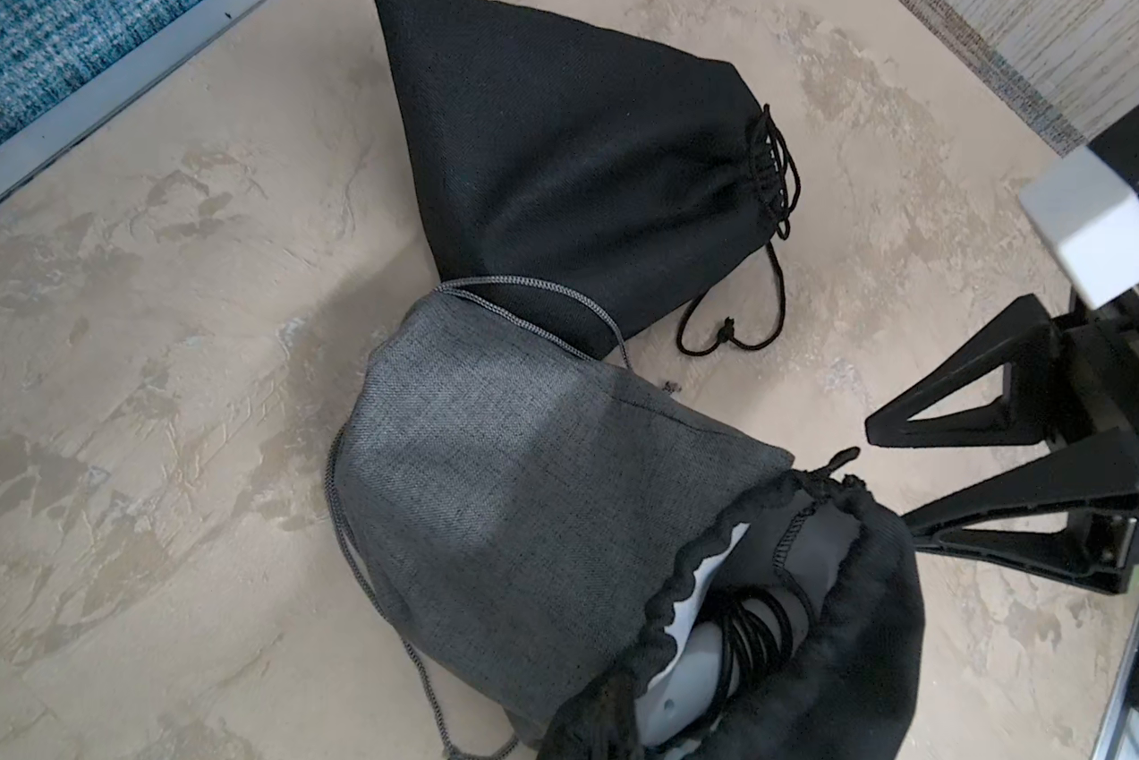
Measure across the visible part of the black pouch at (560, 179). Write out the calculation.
True size ≈ 13.1 cm
Opposite edges: (531, 275), (607, 30)
Apparent size = sqrt((607 - 531)^2 + (275 - 30)^2) = 257 px
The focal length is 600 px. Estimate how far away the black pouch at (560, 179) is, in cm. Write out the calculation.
Distance = focal length * true size / apparent size = 600 * 13.1 / 257 = 30.6 cm
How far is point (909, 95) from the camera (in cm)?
49.5
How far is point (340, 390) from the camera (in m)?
0.330
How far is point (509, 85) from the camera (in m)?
0.290
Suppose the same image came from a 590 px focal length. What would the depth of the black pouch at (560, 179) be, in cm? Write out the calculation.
Distance = focal length * true size / apparent size = 590 * 13.1 / 257 = 30.1 cm
